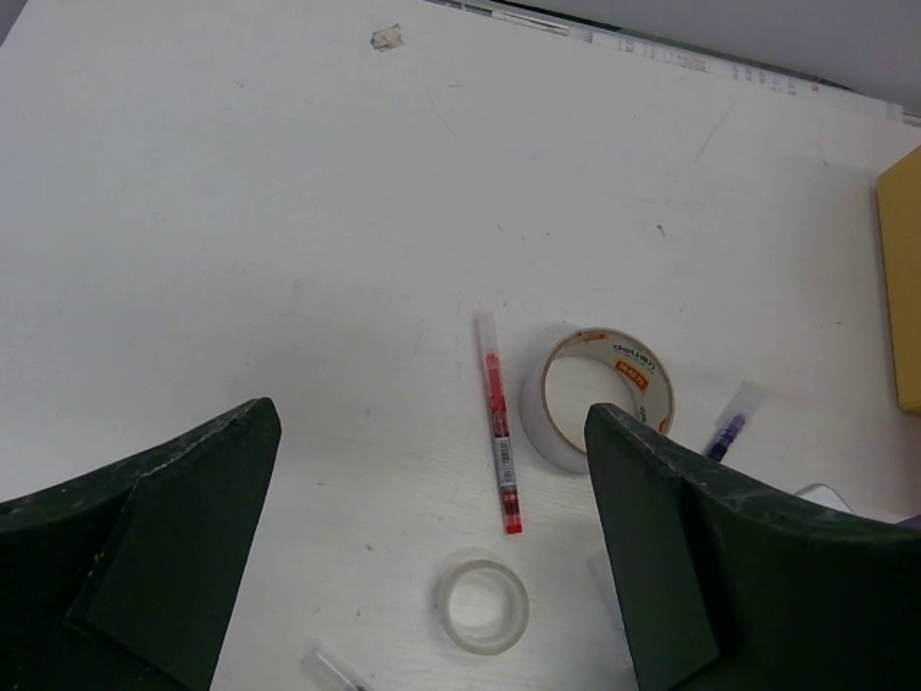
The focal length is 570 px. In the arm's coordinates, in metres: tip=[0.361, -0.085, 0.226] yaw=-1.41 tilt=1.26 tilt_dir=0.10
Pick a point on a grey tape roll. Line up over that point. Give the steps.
Grey tape roll: pixel (609, 346)
Where the gripper would land: (385, 503)
Offset right in the picture ≈ 0.136 m
Offset up in the picture ≈ 0.096 m
Picture right, in the arm's axes = (cos(yaw), sin(yaw)) = (cos(-1.41), sin(-1.41)) = (0.160, -0.987)
Picture up, in the arm's axes = (-sin(yaw), cos(yaw)) = (0.987, 0.160)
Move = offset right × picture right + offset up × picture up = 0.136 × (0.160, -0.987) + 0.096 × (0.987, 0.160) = (0.117, -0.119) m
New position = tip + move = (0.361, -0.085) + (0.117, -0.119) = (0.478, -0.204) m
Distance to move = √(0.117² + (-0.119)²) = 0.167 m
Lined up before the move (within 0.02 m)? 0.167 ≥ 0.02, so no
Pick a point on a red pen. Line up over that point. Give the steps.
Red pen: pixel (484, 320)
Where the gripper would land: (385, 503)
Offset right in the picture ≈ 0.060 m
Offset up in the picture ≈ 0.119 m
Picture right, in the arm's axes = (cos(yaw), sin(yaw)) = (cos(-1.41), sin(-1.41)) = (0.160, -0.987)
Picture up, in the arm's axes = (-sin(yaw), cos(yaw)) = (0.987, 0.160)
Move = offset right × picture right + offset up × picture up = 0.060 × (0.160, -0.987) + 0.119 × (0.987, 0.160) = (0.127, -0.040) m
New position = tip + move = (0.361, -0.085) + (0.127, -0.040) = (0.488, -0.125) m
Distance to move = √(0.127² + (-0.040)²) = 0.133 m
Lined up before the move (within 0.02 m)? 0.133 ≥ 0.02, so no
